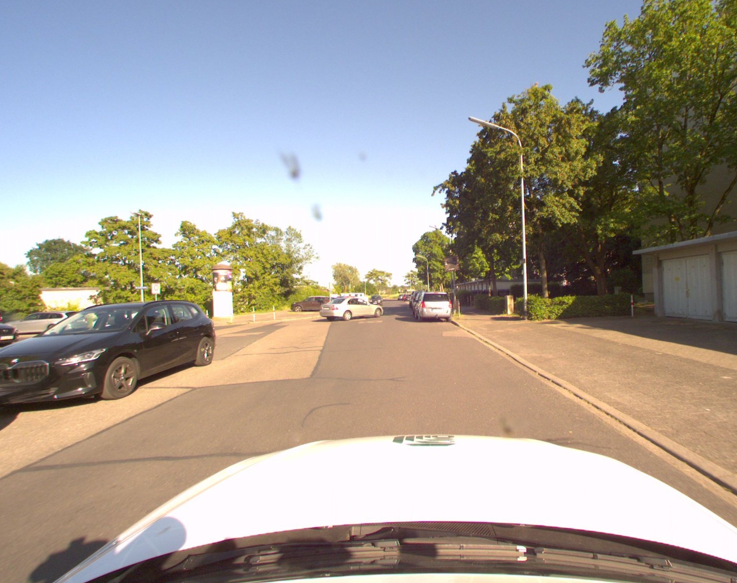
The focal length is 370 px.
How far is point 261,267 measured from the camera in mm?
40220

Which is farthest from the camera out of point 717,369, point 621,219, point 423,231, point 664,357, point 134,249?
point 423,231

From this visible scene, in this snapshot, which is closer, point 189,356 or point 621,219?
point 189,356

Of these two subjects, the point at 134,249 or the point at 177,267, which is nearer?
the point at 134,249

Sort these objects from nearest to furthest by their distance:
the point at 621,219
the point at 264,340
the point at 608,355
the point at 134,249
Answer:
the point at 608,355
the point at 264,340
the point at 621,219
the point at 134,249

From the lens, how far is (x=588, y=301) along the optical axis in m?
15.4

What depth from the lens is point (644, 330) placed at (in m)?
9.60

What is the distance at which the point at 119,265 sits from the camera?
3361 cm

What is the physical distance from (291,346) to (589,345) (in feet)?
26.1

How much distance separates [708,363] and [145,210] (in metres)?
39.0

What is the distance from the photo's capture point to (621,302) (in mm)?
15170

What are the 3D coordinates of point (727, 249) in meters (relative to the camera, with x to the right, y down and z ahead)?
(11.68, -1.36, 10.72)

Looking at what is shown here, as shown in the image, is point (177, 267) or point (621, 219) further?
point (177, 267)

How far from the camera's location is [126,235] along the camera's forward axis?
3320 cm

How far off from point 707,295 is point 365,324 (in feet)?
42.7

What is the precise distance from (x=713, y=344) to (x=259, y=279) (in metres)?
38.3

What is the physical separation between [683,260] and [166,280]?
3525 cm

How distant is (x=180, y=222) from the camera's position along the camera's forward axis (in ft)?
122

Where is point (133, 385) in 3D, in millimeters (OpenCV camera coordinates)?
(-3877, 1547, 6883)

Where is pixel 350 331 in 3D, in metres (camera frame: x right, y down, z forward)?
(-0.58, 1.48, 14.33)

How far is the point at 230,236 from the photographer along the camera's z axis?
3884 centimetres

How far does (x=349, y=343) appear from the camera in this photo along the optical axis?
10812 mm

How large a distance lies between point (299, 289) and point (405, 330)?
3677cm
